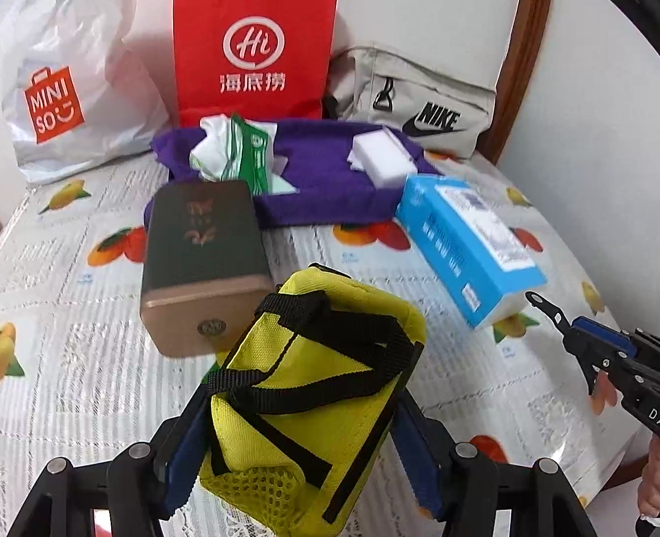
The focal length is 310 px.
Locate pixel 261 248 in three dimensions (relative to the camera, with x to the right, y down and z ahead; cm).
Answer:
(-4.2, -1.3, 18.4)

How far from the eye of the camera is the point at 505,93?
0.588 meters

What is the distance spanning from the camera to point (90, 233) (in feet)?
0.807

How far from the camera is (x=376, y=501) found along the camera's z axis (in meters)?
0.142

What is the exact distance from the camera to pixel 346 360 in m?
0.105

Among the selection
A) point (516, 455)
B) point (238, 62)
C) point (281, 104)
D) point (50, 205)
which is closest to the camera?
point (516, 455)

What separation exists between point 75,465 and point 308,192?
0.942 feet

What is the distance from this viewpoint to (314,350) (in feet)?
0.349

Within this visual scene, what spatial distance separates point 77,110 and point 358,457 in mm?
444

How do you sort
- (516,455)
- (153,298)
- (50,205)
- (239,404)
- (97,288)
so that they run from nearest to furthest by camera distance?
(239,404)
(153,298)
(516,455)
(97,288)
(50,205)

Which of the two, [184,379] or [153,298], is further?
[184,379]

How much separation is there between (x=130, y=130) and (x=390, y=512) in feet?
1.640

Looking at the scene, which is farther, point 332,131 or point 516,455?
point 332,131

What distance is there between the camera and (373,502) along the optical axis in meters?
0.141

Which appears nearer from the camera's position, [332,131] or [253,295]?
[253,295]

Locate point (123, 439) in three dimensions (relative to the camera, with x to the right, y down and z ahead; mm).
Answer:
(-127, 101, 133)

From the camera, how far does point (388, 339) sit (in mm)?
108

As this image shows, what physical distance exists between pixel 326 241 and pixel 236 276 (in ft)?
0.454

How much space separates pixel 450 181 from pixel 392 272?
13.1 centimetres

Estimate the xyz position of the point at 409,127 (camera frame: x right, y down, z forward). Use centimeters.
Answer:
(14.1, -24.7, 48.1)

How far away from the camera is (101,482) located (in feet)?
0.158

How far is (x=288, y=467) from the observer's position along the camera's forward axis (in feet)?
0.259

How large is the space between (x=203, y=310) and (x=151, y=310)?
0.098 ft
